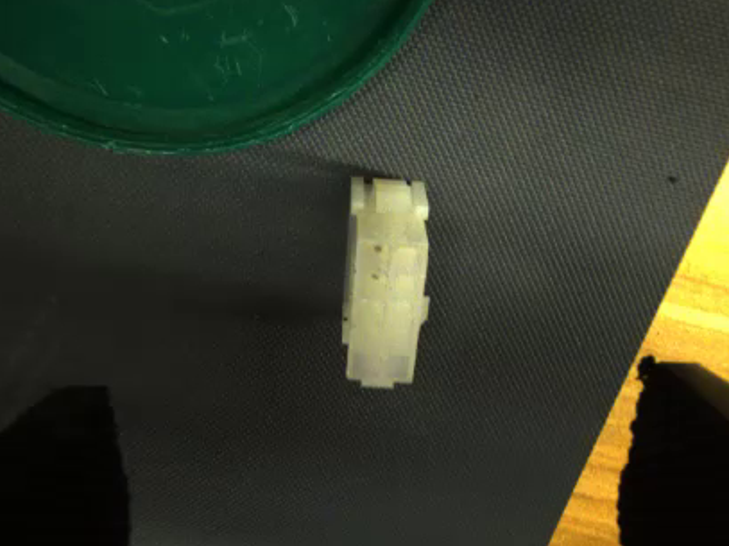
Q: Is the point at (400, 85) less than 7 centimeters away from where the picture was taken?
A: No
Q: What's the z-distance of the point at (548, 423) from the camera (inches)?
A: 8 inches
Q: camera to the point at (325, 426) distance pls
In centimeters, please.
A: 19 centimeters
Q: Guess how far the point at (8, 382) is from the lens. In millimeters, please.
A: 185 millimeters
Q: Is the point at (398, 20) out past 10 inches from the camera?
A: No
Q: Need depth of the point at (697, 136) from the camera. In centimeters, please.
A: 17 centimeters
